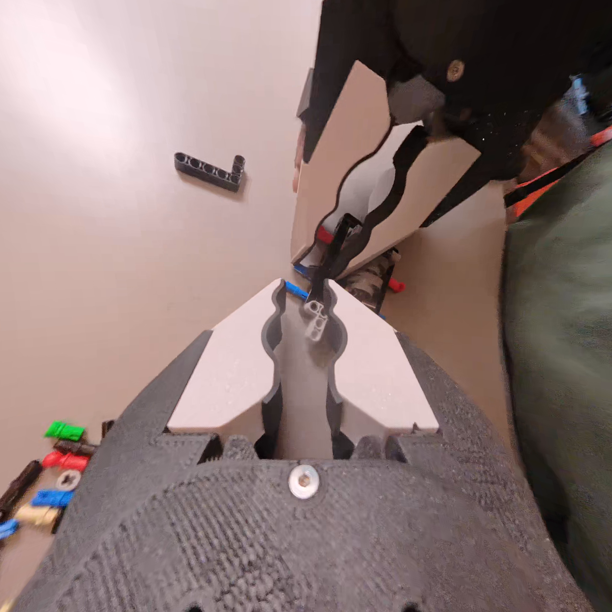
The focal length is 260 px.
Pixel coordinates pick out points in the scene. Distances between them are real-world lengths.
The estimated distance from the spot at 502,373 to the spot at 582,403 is 0.07 metres.
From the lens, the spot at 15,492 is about 0.10 metres away.
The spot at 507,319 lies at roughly 0.26 metres from the camera.
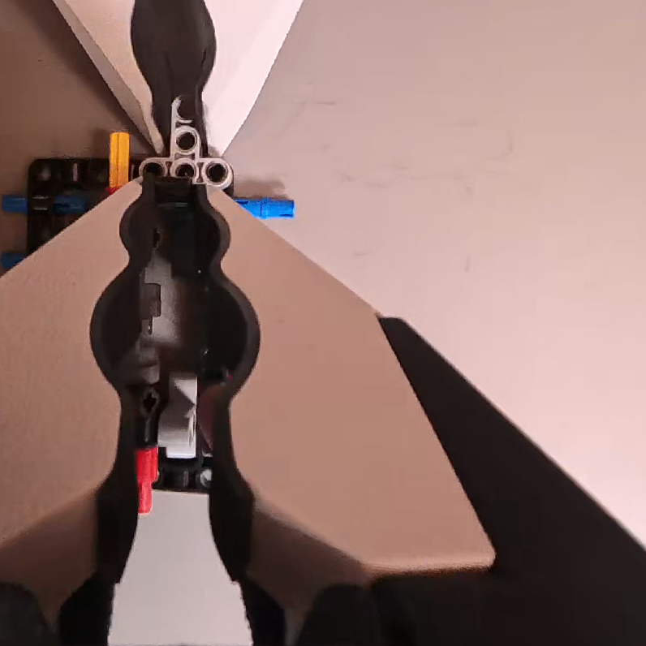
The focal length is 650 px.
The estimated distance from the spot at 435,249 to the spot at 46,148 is 0.11 metres.
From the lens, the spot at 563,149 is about 0.18 metres away.
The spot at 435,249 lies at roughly 0.18 metres from the camera.
